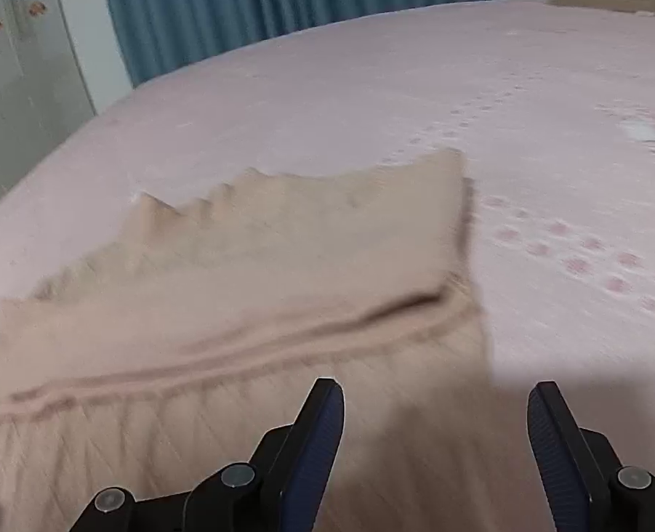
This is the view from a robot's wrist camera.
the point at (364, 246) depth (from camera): 0.249 metres
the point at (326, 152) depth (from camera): 0.437 metres
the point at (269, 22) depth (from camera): 1.857 metres
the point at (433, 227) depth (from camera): 0.236 metres
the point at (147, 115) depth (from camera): 0.916 metres
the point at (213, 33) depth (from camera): 1.935 metres
